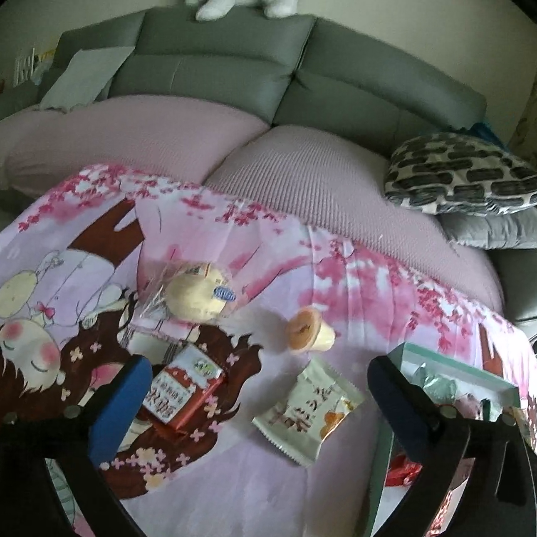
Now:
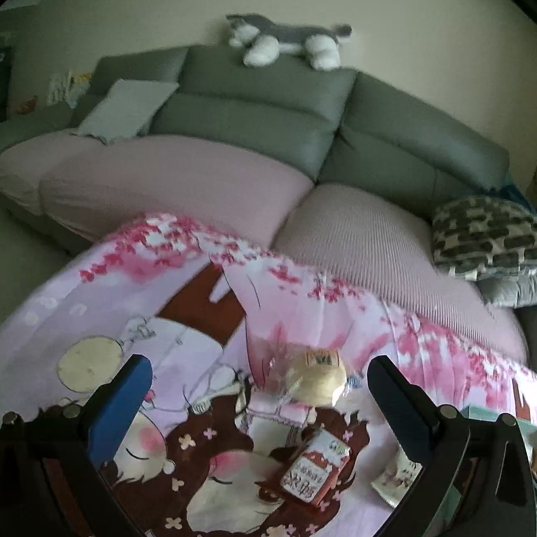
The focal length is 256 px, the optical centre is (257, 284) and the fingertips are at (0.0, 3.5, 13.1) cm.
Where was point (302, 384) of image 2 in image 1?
[167, 294]
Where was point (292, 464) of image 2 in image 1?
[154, 379]
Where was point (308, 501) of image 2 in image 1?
[166, 422]
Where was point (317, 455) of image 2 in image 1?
[180, 372]
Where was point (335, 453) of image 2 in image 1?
[201, 373]
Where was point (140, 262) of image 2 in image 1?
[66, 207]
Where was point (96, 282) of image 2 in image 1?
[30, 230]
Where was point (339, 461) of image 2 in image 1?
[204, 382]
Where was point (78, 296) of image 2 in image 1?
[15, 243]
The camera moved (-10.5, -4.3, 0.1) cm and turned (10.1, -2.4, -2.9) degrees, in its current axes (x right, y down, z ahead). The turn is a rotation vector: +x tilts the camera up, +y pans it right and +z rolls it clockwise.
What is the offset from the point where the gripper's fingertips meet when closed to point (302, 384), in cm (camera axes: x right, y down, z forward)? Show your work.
In image 1: (167, 294)
Lens distortion: small
Without the rotation = (167, 294) rotated by (-10.1, 2.4, 2.9) degrees = (176, 335)
Shift in x = 176 − 302 = -126 px
Pixels from centre = 176 − 257 = -81 px
Depth = (focal length × move right − pixels from centre × move ahead) / shift = (256 × (-10.5) − (-81) × 0.1) / (-126) = (-2688 − (-8.1)) / (-126) = -2679.9 / (-126) = 21.3 cm
Right of the camera ≈ 3.9 cm
Down from the camera ≈ 8.8 cm
Offset = (right, down, depth) − fingertips = (3.9, 8.8, 21.3) − (0.0, 3.5, 13.1) = (3.9, 5.3, 8.2) cm
Between the fingers? no
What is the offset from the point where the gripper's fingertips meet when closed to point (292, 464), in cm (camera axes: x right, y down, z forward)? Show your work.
In image 1: (154, 379)
Lens distortion: too large to triangulate
Depth ≈ 16.5 cm
Right of the camera ≈ 2.8 cm
Down from the camera ≈ 14.3 cm
Offset = (right, down, depth) − fingertips = (2.8, 14.3, 16.5) − (0.0, 3.5, 13.1) = (2.8, 10.8, 3.4) cm
Between the fingers? no
